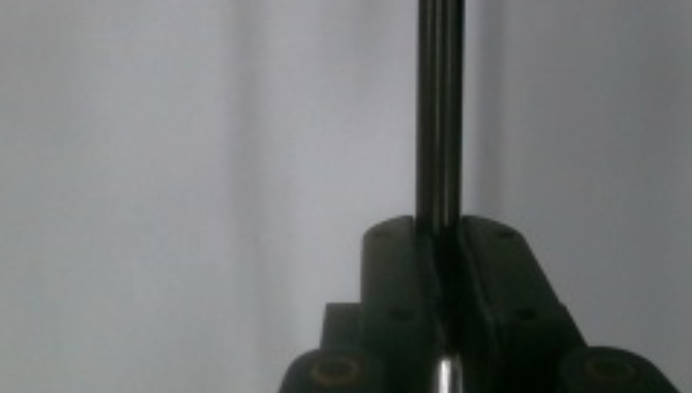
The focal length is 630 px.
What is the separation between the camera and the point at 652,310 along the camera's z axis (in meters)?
0.165

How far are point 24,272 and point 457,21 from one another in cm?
14.2

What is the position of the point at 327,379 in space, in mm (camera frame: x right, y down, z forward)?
(-2, 19, 66)

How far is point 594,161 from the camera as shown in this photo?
17.1 centimetres

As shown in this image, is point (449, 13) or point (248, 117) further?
point (248, 117)

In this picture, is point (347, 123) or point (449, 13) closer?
point (449, 13)

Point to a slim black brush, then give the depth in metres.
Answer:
(437, 56), 0.087 metres

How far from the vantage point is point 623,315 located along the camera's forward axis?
165 millimetres

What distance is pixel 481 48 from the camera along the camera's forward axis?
17.6cm

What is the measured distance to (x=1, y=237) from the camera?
0.176 m

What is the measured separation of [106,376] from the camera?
0.556 ft

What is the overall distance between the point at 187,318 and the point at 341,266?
44 mm

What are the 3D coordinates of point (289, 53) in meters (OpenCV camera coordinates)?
(-0.015, -0.039, 0.179)

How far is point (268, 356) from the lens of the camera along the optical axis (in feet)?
0.552

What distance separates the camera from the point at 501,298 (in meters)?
0.078

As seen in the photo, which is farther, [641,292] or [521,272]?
[641,292]

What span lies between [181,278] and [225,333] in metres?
0.019

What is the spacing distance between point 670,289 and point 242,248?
116 millimetres
